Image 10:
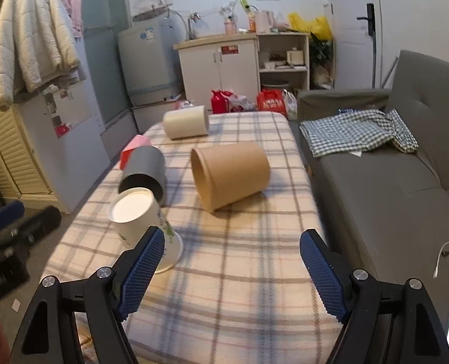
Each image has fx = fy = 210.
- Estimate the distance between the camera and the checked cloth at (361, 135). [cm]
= 73.0
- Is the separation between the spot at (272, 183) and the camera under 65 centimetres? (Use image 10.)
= yes
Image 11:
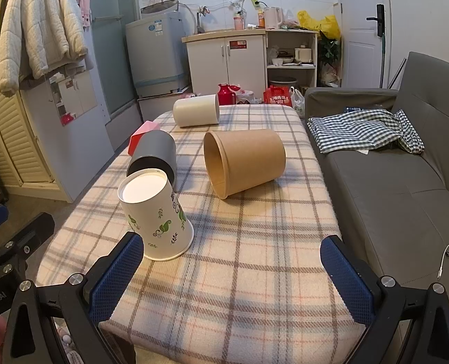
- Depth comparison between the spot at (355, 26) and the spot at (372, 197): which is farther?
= spot at (355, 26)
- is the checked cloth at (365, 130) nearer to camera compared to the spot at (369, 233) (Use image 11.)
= no
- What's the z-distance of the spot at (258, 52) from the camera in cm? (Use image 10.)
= 160.7
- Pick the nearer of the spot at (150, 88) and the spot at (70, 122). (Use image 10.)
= spot at (70, 122)
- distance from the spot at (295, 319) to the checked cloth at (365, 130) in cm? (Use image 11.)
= 85.7
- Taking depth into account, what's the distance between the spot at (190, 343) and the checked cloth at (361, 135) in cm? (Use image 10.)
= 89.4
